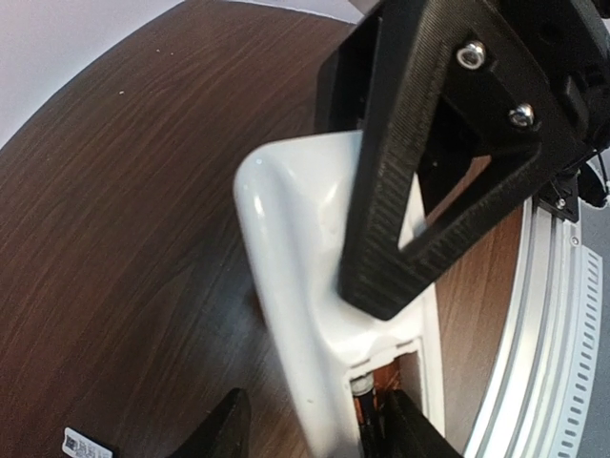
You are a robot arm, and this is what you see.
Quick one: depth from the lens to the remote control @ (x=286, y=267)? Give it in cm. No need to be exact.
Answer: 7 cm, roughly.
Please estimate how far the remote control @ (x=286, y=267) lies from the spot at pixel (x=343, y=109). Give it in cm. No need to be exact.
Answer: About 6 cm apart.
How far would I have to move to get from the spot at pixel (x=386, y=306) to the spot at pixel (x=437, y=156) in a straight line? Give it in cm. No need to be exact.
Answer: Roughly 5 cm in a straight line.
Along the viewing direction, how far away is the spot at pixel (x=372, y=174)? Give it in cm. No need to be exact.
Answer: Somewhere near 6 cm.
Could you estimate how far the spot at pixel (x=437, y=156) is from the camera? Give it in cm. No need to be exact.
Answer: Estimated at 9 cm.
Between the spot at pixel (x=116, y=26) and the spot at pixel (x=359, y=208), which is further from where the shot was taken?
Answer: Farther: the spot at pixel (x=116, y=26)
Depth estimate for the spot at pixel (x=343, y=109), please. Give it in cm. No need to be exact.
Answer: Estimated at 9 cm.
